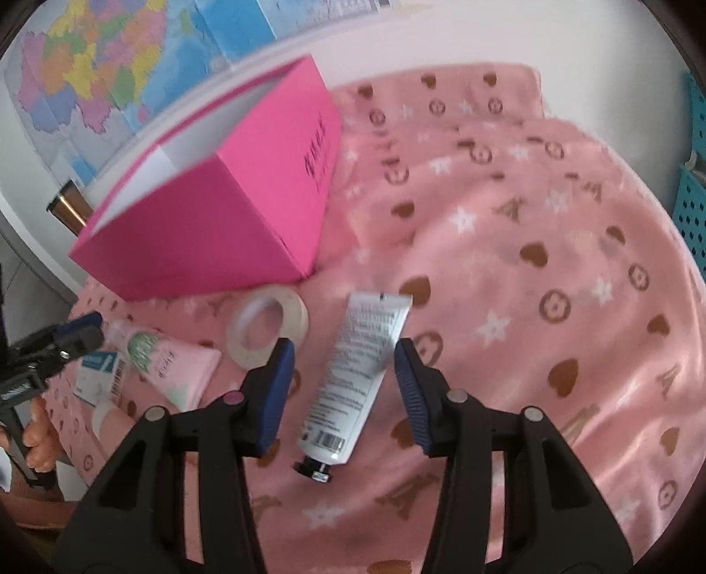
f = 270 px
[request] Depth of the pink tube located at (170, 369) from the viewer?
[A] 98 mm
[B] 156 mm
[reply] B
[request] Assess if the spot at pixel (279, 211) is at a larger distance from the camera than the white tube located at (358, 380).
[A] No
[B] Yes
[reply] B
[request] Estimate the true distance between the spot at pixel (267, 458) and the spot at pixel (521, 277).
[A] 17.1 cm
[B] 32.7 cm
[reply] A
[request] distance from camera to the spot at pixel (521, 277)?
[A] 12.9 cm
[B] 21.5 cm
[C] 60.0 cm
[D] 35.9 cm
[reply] A
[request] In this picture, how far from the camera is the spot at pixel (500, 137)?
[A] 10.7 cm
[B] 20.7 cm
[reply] B
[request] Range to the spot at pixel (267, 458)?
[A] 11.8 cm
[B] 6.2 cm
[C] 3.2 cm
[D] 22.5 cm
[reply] A
